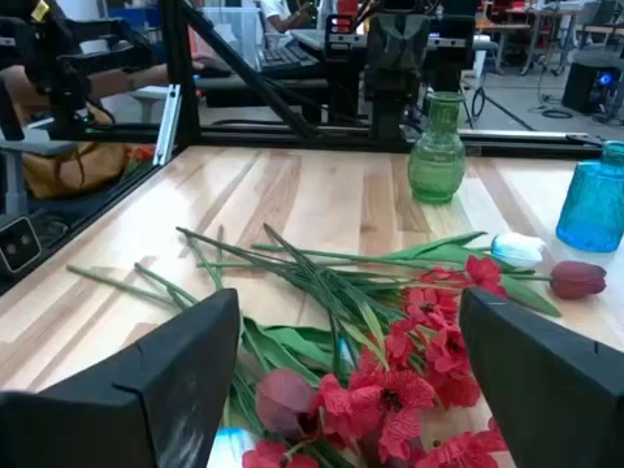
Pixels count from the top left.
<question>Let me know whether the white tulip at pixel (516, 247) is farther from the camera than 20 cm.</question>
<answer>yes</answer>
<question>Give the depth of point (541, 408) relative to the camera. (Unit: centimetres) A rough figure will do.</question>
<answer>Looks like 7 cm.</answer>
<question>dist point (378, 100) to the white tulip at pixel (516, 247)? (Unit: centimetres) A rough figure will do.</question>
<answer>They're about 40 cm apart.</answer>
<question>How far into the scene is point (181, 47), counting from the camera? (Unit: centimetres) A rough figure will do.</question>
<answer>70 cm.</answer>
